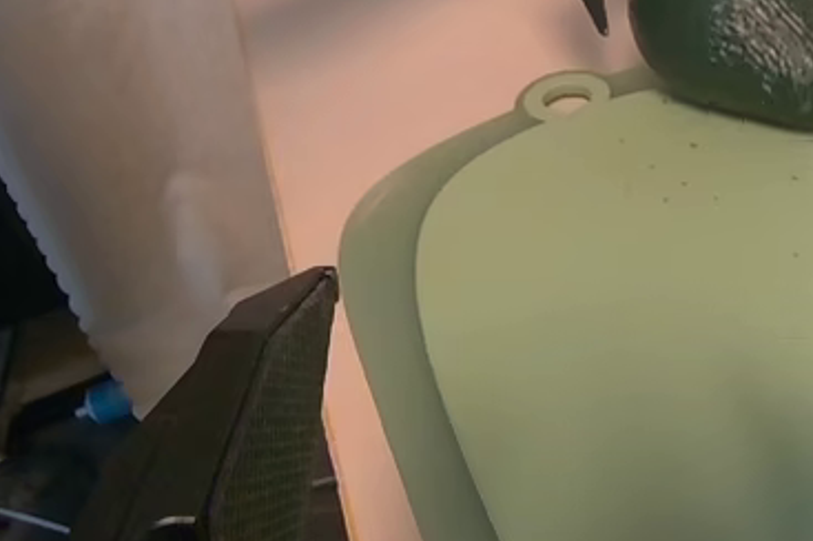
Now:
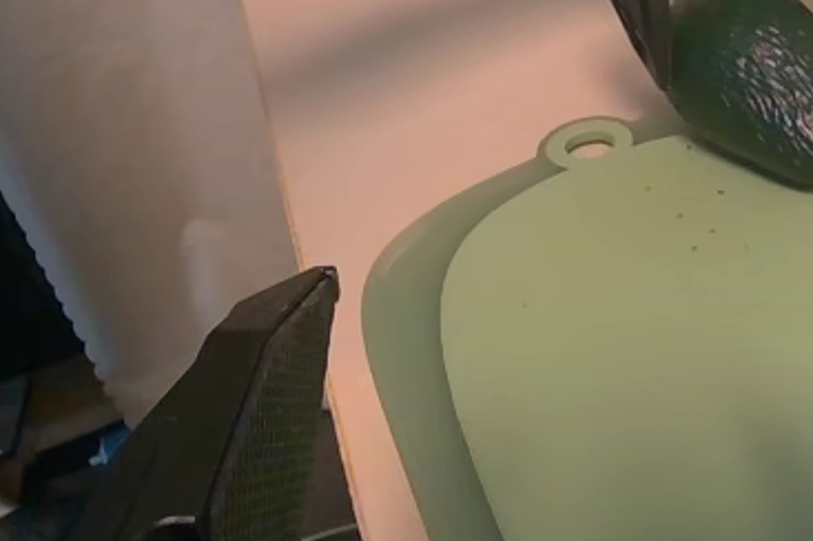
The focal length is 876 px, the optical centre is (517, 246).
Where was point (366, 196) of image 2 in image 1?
[345, 148]
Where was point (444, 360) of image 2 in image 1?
[418, 309]
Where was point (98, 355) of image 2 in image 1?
[82, 309]
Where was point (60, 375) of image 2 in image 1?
[44, 328]
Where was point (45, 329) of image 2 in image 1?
[28, 281]
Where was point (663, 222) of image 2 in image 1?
[636, 176]
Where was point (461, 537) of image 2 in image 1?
[432, 478]
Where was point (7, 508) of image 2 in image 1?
out of view
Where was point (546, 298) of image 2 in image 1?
[519, 249]
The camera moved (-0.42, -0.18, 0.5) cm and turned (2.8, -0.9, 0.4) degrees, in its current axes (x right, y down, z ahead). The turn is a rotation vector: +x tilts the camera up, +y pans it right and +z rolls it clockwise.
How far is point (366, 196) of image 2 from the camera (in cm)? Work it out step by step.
Match in image 1: (345, 148)
Lens distortion: small
With the camera's turn undone = (345, 148) rotated by (-2.8, 0.9, -0.4) degrees = (359, 193)
Parallax in x = 359 − 366 = -7 px, too small to triangulate
Depth by eye ≈ 36.4 cm
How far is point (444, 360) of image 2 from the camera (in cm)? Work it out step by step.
Match in image 1: (418, 309)
Lens distortion: small
With the camera's turn undone = (418, 309) rotated by (-2.8, 0.9, -0.4) degrees = (432, 353)
Parallax in x = 432 − 444 = -12 px
Pixels from centre = 432 − 517 = -85 px
Depth = (focal length × move right − pixels from centre × move ahead) / parallax = (876 × (-0.42) − (-85) × 0.5) / (-12) = (-367.92 − (-42.5)) / (-12) = -325.42 / (-12) = 27.1 cm
